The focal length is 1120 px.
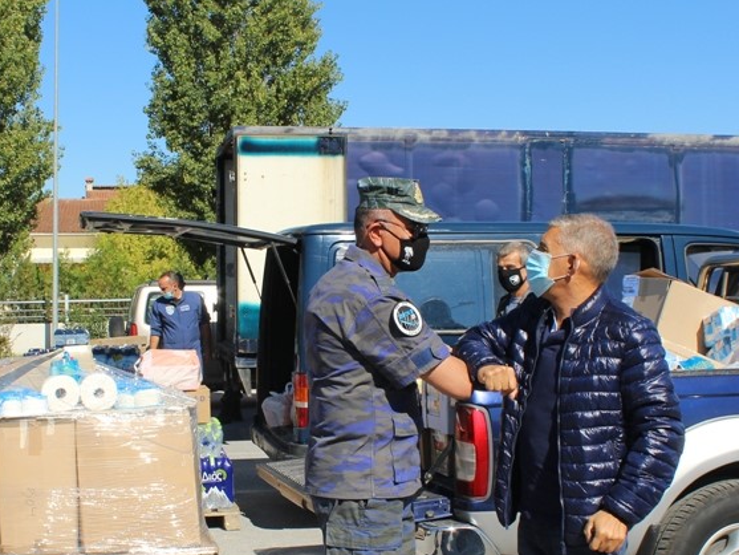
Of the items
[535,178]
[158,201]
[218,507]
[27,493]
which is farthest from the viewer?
[158,201]

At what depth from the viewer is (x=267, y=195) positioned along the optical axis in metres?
11.4

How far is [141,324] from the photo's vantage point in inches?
593

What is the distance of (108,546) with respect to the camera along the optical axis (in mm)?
5966

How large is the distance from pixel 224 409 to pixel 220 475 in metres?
5.71

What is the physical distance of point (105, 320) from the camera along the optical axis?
2767 cm

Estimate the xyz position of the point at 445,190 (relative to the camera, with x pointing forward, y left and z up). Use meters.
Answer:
(11.99, -0.80, 0.92)

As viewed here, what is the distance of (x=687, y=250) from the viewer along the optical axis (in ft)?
29.5

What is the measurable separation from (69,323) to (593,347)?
2532 cm

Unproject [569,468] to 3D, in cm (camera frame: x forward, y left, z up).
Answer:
(343, -61, -58)

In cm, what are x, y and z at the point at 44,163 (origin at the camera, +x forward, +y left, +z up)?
(2962, 864, 301)

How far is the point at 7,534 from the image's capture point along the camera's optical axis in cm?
588

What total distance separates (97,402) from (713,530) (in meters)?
3.23

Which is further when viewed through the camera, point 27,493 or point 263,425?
point 263,425

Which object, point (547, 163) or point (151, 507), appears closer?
point (151, 507)

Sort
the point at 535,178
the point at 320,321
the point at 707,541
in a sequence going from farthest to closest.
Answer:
1. the point at 535,178
2. the point at 707,541
3. the point at 320,321

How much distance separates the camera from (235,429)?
1314cm

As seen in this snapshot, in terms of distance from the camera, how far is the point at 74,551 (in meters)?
5.94

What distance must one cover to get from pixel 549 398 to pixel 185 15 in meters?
24.5

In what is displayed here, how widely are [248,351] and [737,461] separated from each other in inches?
271

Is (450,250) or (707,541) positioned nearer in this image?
(707,541)

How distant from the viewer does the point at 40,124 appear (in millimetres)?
29509

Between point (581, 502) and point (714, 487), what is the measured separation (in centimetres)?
169
